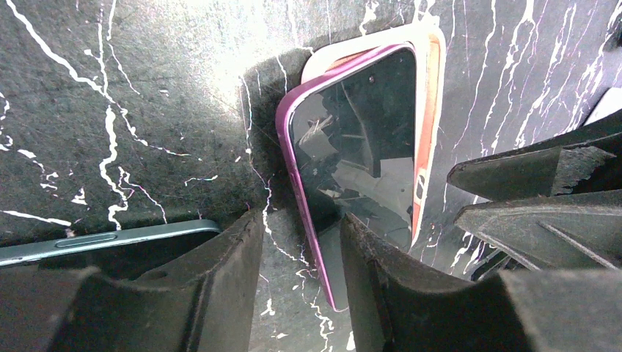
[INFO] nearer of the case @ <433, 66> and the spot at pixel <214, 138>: the spot at pixel <214, 138>
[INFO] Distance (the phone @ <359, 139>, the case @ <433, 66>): 7.0 cm
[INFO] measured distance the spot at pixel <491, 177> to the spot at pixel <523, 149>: 2.2 cm
